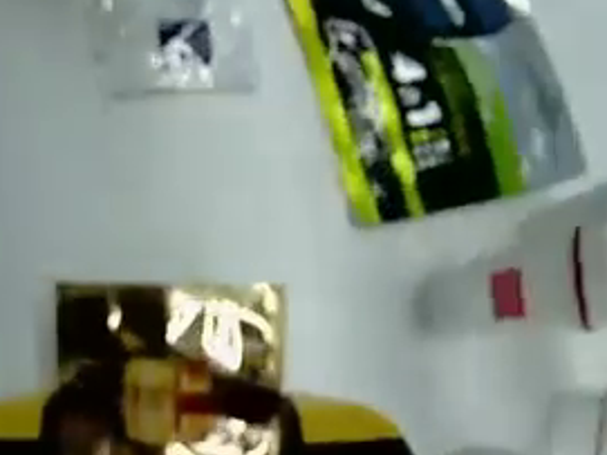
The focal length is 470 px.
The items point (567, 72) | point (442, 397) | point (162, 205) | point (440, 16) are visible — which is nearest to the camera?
point (162, 205)

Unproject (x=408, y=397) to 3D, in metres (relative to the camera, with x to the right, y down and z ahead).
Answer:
(0.044, 0.066, 0.177)

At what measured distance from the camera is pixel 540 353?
202 millimetres

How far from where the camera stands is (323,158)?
0.604 ft

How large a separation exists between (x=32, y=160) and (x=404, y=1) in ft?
0.609

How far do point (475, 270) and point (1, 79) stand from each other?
0.620 feet

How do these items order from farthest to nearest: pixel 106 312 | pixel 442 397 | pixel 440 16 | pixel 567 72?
pixel 567 72
pixel 440 16
pixel 442 397
pixel 106 312

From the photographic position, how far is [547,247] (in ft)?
0.409

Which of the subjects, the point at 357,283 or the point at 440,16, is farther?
the point at 440,16

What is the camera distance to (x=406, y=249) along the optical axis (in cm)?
18.8

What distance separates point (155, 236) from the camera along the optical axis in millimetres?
158

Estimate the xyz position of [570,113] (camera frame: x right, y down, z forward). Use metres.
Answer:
(0.159, -0.060, 0.240)

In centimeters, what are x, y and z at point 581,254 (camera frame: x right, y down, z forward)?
(7.5, 0.8, 11.1)

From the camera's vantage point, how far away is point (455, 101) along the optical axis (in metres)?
0.206

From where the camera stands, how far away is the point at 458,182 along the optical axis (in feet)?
0.650

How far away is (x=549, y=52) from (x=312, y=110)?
0.171 meters

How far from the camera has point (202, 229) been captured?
0.164 m

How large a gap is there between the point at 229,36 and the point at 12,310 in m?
0.136

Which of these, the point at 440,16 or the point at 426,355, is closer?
the point at 426,355

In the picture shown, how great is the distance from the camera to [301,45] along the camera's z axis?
0.192 m

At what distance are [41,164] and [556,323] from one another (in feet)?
0.576

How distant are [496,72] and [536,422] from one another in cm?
16.8

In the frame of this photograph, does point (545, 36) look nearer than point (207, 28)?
No
